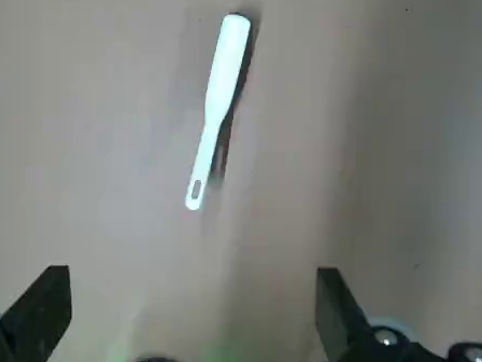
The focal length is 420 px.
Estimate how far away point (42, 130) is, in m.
0.672
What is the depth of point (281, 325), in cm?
69.5
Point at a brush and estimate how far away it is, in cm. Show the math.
Pixel: (216, 108)
Opposite edges: (190, 208), (238, 16)
Span in pixels = √((238 - 190)² + (208 - 16)²) = 198 px
Real span ≈ 27.2 cm
Depth = focal length × real span / span in pixels = 420 × 27.2 / 198 = 57.7 cm
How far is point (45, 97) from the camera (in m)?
0.662
